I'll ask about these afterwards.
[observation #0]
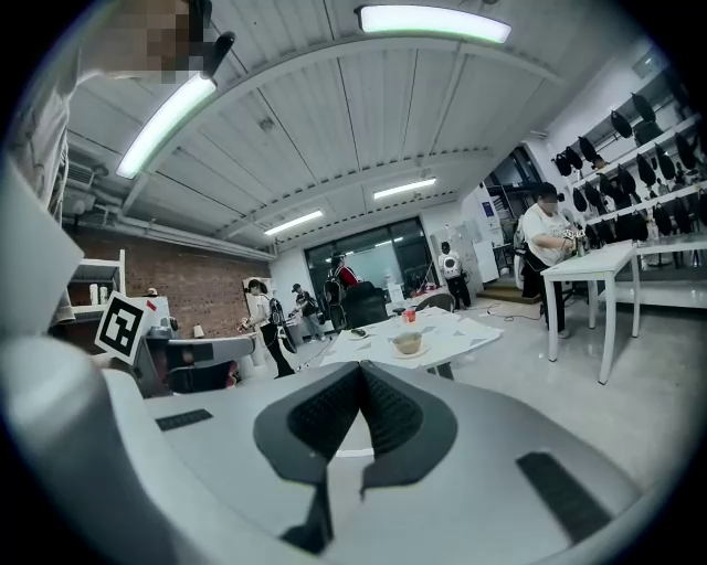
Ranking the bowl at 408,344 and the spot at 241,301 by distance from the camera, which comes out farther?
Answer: the spot at 241,301
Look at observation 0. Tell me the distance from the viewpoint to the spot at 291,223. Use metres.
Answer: approximately 2.9 metres
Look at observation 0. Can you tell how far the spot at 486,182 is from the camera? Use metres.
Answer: approximately 4.4 metres
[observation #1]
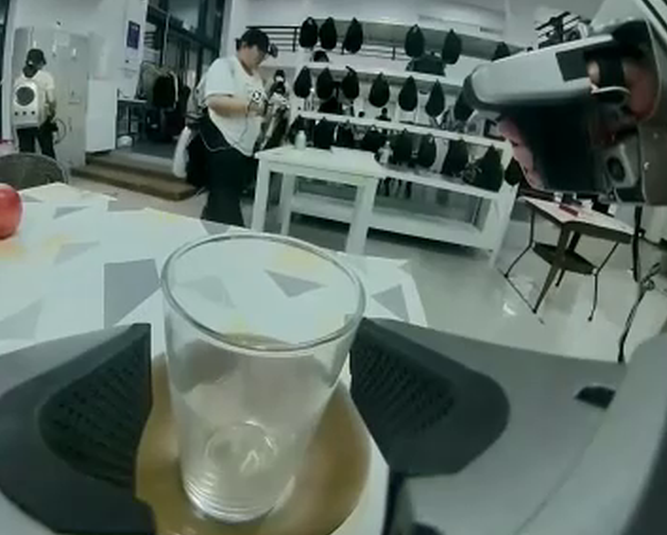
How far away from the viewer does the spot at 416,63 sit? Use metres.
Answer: approximately 2.1 metres
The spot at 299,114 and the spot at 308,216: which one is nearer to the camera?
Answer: the spot at 299,114
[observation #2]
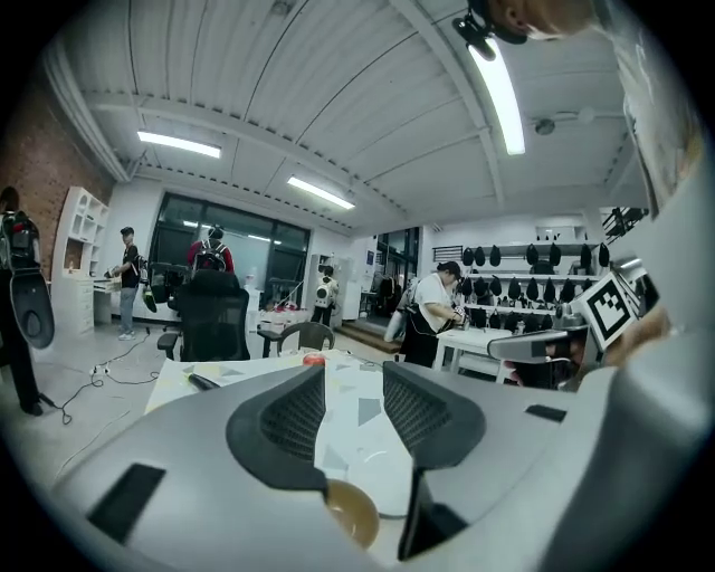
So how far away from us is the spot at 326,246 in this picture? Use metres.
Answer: approximately 4.5 metres
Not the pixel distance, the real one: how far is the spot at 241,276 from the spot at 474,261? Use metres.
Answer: approximately 4.3 metres
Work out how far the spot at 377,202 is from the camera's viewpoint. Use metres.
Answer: approximately 2.9 metres
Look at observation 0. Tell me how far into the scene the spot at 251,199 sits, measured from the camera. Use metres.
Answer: approximately 2.4 metres
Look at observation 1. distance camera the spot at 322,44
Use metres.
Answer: approximately 1.9 metres
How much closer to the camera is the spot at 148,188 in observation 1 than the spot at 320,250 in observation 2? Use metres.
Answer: 1.8 metres
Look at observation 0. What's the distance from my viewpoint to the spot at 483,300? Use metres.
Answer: approximately 3.1 metres
